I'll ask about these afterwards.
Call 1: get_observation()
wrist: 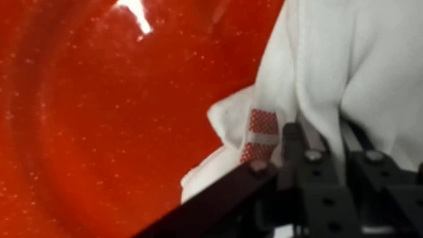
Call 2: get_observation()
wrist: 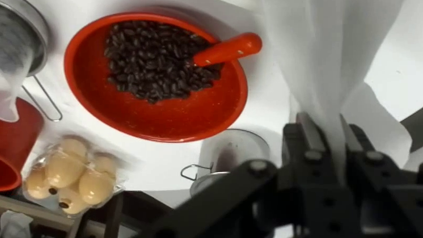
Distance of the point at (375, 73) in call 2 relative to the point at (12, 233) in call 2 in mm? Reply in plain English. It's about 1381 mm.
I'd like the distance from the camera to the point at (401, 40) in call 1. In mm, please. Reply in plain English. 140 mm from the camera.
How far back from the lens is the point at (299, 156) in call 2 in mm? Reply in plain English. The depth is 128 mm.
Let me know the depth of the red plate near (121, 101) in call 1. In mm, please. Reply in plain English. 189 mm.
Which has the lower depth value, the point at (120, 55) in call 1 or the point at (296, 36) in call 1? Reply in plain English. The point at (296, 36) in call 1 is nearer.
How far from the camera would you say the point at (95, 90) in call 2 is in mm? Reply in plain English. Its depth is about 397 mm.
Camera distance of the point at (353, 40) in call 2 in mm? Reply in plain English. The camera is 152 mm from the point at (353, 40) in call 2.
